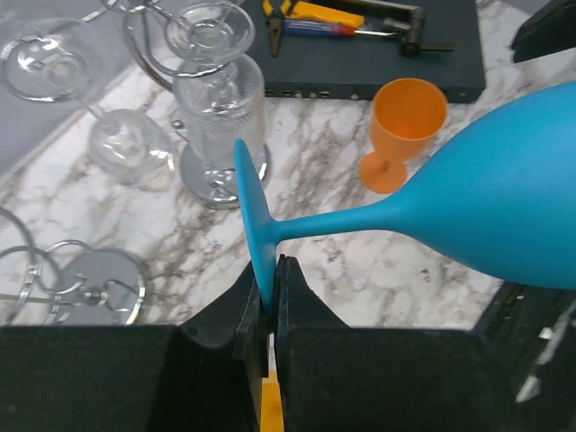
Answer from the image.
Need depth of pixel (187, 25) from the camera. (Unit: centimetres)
22.4 centimetres.
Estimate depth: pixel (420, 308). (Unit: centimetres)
49.2 centimetres.
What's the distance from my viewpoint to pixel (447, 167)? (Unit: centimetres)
12.6 centimetres.
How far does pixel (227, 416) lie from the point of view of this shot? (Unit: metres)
0.064 metres.
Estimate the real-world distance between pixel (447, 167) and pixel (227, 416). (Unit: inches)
4.2 inches.
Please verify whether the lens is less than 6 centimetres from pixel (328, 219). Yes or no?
No.
